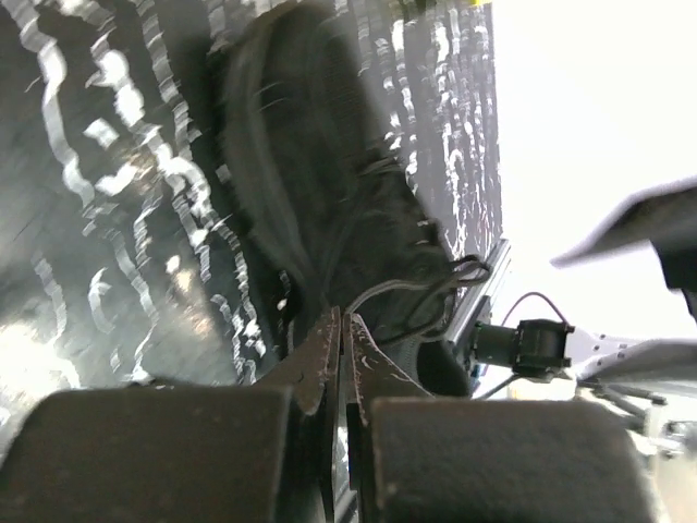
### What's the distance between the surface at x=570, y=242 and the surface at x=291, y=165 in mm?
777mm

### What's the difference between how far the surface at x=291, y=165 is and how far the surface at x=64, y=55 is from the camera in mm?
57mm

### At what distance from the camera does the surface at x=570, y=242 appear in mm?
843mm

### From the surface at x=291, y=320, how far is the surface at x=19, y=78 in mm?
194mm

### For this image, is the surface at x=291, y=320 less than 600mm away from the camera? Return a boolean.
true

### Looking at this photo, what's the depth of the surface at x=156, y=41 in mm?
198mm

